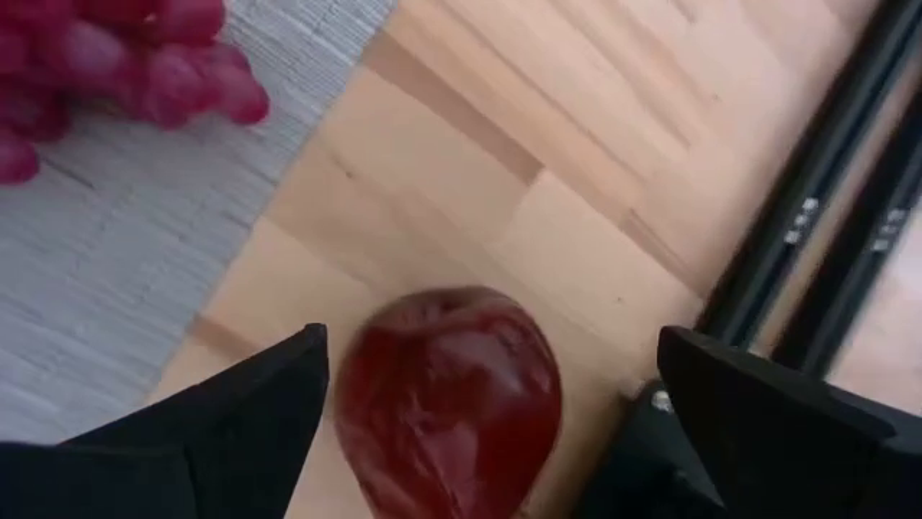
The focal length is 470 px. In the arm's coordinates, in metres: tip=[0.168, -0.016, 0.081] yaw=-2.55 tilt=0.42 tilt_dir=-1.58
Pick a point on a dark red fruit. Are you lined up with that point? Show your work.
Dark red fruit: at (448, 404)
Spot straight below the gripper: (440, 311)
Gap right in the picture ~ -0.001 m
Gap up in the picture ~ -0.029 m
Picture right, in the arm's axes = (cos(yaw), sin(yaw)) = (cos(-2.55), sin(-2.55)) = (-0.830, -0.558)
Picture up, in the arm's axes = (-sin(yaw), cos(yaw)) = (0.558, -0.830)
Move = gap right * picture right + gap up * picture up = -0.001 * (-0.830, -0.558) + (-0.029) * (0.558, -0.830) = (-0.015, 0.025) m
Goal = tip + move = (0.168, -0.016) + (-0.015, 0.025) = (0.153, 0.009) m
Length of the move = sqrt((-0.015)**2 + 0.025**2) = 0.029 m
Lined up (within 0.02 m)? 0.029 >= 0.02, so no
